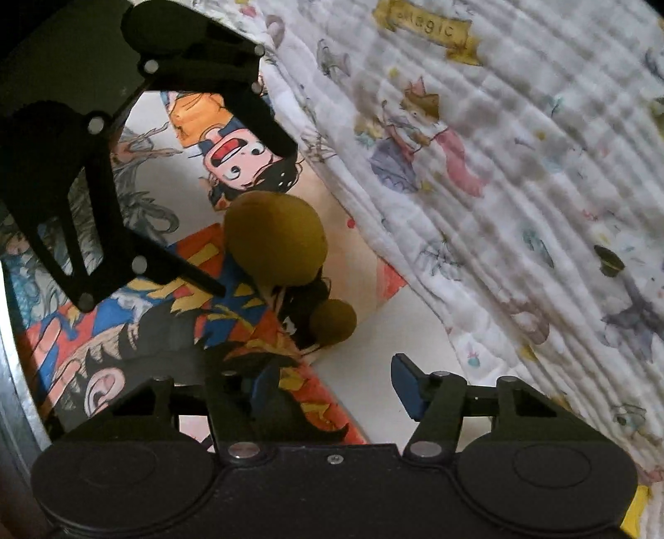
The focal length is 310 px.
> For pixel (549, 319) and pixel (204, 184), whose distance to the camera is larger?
Pixel (204, 184)
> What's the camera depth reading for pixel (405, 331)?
Roughly 21 centimeters
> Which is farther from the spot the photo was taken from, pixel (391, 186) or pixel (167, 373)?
Pixel (391, 186)
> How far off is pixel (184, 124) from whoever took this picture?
Roughly 23 centimeters
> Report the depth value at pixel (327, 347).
Roughly 19 centimeters
